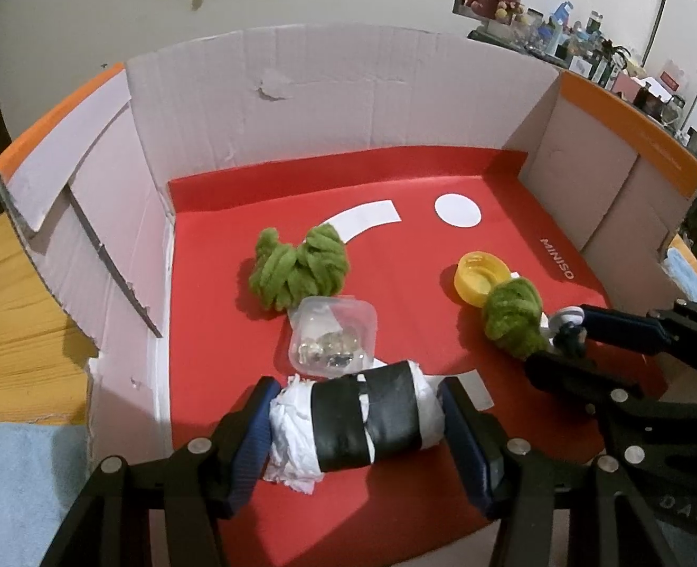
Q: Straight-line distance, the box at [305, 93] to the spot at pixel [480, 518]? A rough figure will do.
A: Measured in 3D, the distance from the box at [305, 93] to the spot at pixel [480, 518] is 215 millimeters.
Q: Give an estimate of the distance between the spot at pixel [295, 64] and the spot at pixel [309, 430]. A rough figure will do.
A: The spot at pixel [309, 430] lies at a distance from the spot at pixel [295, 64] of about 169 millimeters.
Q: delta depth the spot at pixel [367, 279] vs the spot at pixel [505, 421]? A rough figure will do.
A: In this image, the spot at pixel [367, 279] is behind the spot at pixel [505, 421] by roughly 47 millimeters.
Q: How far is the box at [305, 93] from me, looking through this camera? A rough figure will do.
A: The z-distance from the camera to the box at [305, 93] is 155 millimeters.
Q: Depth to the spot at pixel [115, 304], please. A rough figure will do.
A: The spot at pixel [115, 304] sits 104 millimeters from the camera.
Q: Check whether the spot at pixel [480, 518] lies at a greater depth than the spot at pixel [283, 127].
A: no
